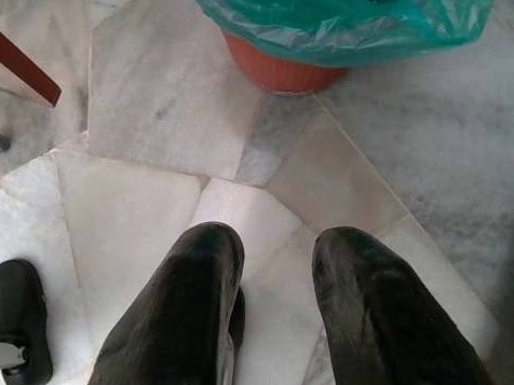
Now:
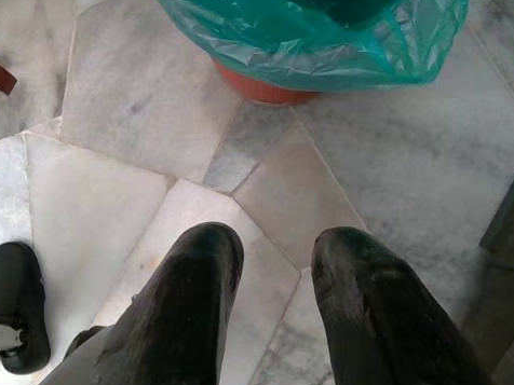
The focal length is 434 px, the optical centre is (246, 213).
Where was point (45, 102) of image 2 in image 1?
[70, 119]
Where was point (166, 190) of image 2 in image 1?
[200, 190]
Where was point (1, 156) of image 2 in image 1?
[33, 177]
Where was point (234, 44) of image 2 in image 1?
[276, 29]
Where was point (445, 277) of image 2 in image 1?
[487, 243]
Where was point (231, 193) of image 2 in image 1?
[265, 186]
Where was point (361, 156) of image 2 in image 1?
[388, 134]
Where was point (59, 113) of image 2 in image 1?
[85, 128]
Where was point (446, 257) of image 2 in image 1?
[486, 223]
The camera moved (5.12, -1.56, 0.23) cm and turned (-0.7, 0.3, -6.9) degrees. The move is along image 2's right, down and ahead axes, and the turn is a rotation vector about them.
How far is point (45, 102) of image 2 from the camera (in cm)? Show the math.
Match in image 1: (70, 119)
Lens distortion: small
Corrected for the turn = (70, 119) rotated by (0.7, -0.3, 6.9) degrees = (80, 93)
Disparity in x = 80 − 45 = 35 px
Pixels from centre = 80 − 246 = -166 px
Depth = (focal length × move right − pixels from centre × move ahead) / disparity = (434 × 5.12 − (-166) × 0.23) / 35 = (2222.08 − (-38.18)) / 35 = 2260.26 / 35 = 64.6 cm
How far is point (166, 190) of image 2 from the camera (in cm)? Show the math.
Match in image 1: (200, 190)
Lens distortion: small
Corrected for the turn = (200, 190) rotated by (0.7, -0.3, 6.9) degrees = (201, 179)
Disparity in x = 201 − 166 = 35 px
Pixels from centre = 201 − 246 = -45 px
Depth = (focal length × move right − pixels from centre × move ahead) / disparity = (434 × 5.12 − (-45) × 0.23) / 35 = (2222.08 − (-10.35)) / 35 = 2232.43 / 35 = 63.8 cm
